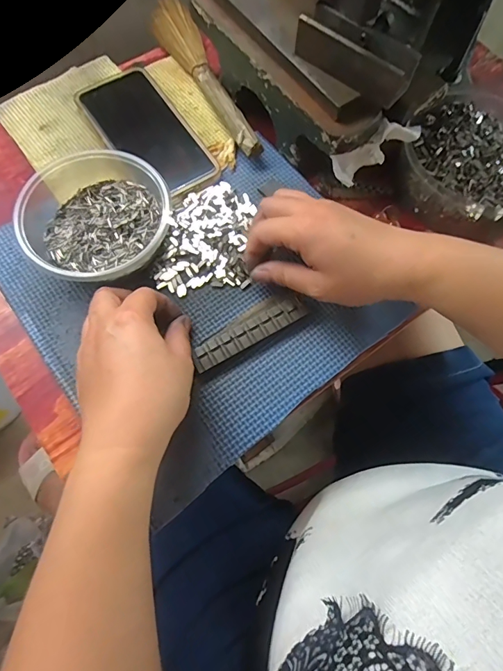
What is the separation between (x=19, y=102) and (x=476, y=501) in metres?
0.514

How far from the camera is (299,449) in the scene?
41.77 inches

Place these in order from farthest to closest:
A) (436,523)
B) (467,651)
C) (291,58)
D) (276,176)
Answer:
(276,176), (291,58), (436,523), (467,651)

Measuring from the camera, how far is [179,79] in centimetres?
42.8

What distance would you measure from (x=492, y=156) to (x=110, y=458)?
38.6 cm

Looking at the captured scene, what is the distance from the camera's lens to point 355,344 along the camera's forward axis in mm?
331

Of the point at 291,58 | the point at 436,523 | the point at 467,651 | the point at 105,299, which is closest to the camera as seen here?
the point at 467,651

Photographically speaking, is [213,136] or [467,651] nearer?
[467,651]

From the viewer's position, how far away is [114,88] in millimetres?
405

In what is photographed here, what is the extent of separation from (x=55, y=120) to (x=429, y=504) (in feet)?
1.529

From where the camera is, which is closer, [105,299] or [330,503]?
[105,299]

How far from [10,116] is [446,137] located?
0.415m

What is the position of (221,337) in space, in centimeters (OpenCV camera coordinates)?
(-2.3, 0.2, 31.6)

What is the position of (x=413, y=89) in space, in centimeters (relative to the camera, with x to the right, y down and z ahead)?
(13.2, -20.1, 33.6)

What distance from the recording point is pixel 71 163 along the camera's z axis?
1.076ft

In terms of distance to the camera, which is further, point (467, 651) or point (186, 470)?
point (186, 470)

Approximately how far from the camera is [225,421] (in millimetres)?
306

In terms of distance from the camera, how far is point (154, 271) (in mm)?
342

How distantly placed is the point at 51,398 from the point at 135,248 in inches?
5.28

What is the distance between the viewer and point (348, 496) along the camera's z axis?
0.359 metres

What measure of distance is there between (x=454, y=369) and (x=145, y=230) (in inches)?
13.80

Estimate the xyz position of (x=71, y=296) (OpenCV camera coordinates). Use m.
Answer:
(-0.148, -0.032, 0.339)

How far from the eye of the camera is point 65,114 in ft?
1.325
